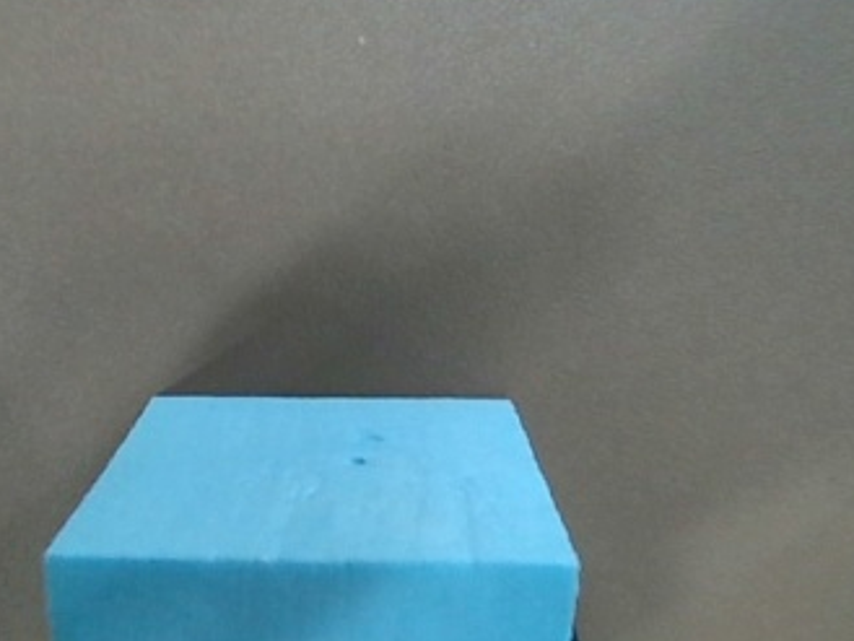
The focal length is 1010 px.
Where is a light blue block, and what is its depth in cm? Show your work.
Location: (312, 595)
Endpoints: (55, 635), (569, 635)
Size in the image = 569 − 55 = 514 px
Real size ≈ 6.0 cm
Depth = focal length × real size ÷ size in the image = 1010 × 6.0 ÷ 514 = 11.8 cm
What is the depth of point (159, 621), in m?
0.116
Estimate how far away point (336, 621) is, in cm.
11.7
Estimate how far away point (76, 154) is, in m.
0.162
